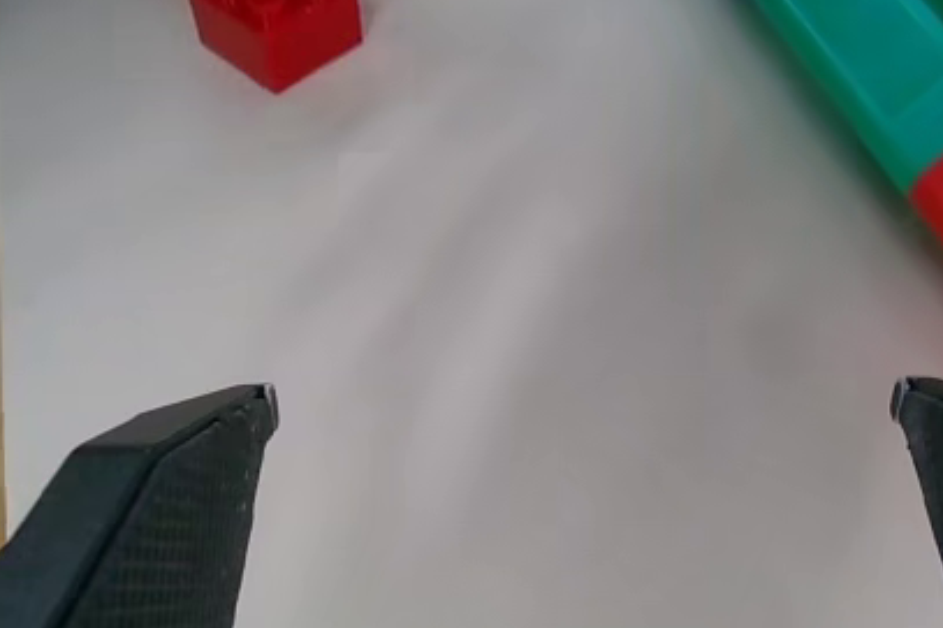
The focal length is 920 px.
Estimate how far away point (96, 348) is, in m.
0.194
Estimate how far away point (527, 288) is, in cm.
21.2
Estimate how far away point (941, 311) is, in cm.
21.5
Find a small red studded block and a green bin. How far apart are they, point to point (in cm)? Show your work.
Small red studded block: at (274, 19), depth: about 22.5 cm
Green bin: at (897, 26), depth: about 21.2 cm
Gap across the image: about 14.9 cm
Depth gap = 22.5 - 21.2 = 1.3 cm
Total distance = sqrt(gap across the image^2 + depth gap^2) = sqrt(14.9^2 + 1.3^2) = 15.0 cm
